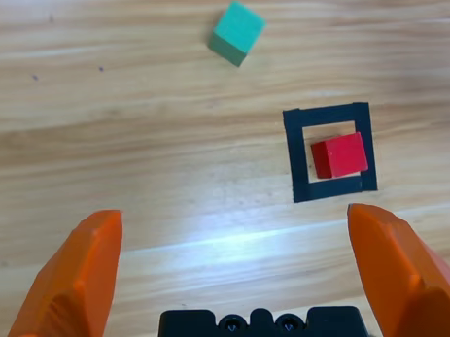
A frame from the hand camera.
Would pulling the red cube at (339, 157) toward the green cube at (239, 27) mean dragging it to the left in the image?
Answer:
Yes
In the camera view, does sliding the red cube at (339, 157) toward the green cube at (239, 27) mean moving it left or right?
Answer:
Left
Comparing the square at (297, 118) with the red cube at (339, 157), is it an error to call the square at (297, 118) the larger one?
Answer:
No
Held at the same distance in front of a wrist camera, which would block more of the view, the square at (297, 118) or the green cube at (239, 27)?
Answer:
The square
